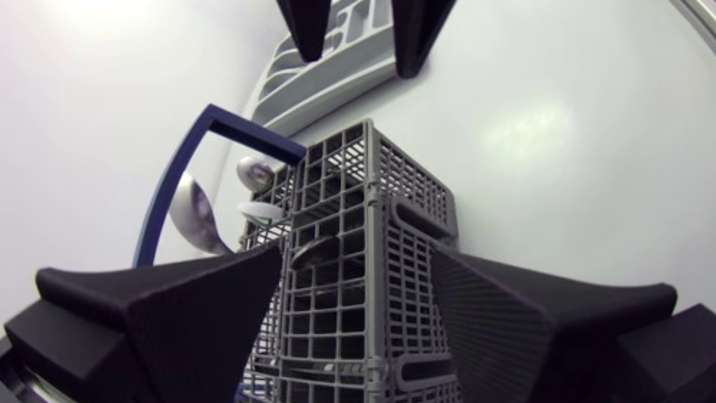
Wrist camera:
Looking through the camera, the spot at pixel [383, 68] is about 14.9 inches away.
The Euclidean distance from the spot at pixel [383, 68] to the spot at pixel [603, 281] measures 13.2 inches.
The spot at pixel [345, 257] and the spot at pixel [426, 223] sit about 3.1 inches from each other.
